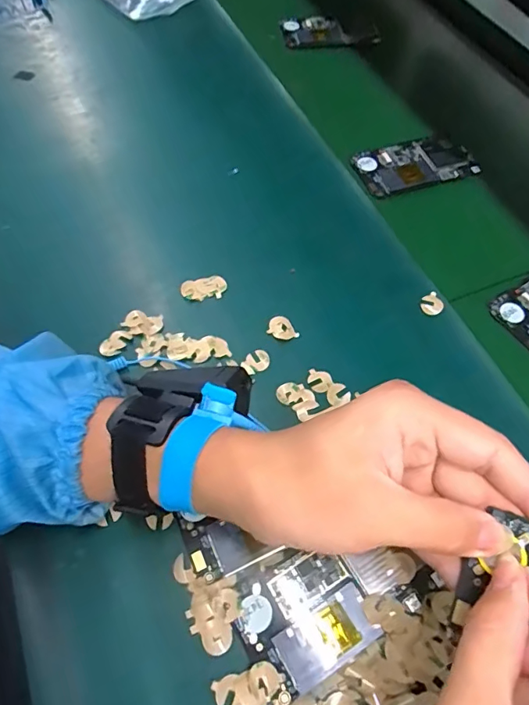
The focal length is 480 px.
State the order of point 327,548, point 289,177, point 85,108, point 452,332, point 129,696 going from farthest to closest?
point 85,108, point 289,177, point 452,332, point 129,696, point 327,548

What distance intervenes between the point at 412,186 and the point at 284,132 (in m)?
0.142

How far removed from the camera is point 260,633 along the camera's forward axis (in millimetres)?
272

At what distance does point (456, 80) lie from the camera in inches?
29.74

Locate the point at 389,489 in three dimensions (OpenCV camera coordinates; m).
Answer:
(0.054, 0.059, 0.201)

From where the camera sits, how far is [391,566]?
0.284m

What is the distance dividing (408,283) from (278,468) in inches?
9.65

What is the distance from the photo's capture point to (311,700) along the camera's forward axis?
25.6 cm

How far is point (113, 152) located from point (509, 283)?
0.405 metres

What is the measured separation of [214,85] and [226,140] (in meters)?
0.090

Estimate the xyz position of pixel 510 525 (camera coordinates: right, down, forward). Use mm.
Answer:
(110, 77, 207)

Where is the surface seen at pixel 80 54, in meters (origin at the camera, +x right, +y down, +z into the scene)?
(-0.212, -0.345, 0.567)

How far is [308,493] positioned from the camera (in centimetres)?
20.2

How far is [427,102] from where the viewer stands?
31.31 inches

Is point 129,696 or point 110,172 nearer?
point 129,696

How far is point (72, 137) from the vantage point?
1.659 ft

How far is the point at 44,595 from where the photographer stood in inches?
11.42

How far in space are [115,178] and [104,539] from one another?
34.1cm

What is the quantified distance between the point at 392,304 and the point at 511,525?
218mm

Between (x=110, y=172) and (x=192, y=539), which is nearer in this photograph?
(x=192, y=539)

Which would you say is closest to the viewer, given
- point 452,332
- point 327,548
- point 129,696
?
point 327,548

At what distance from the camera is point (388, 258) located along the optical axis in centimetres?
41.7

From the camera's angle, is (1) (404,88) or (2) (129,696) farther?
(1) (404,88)
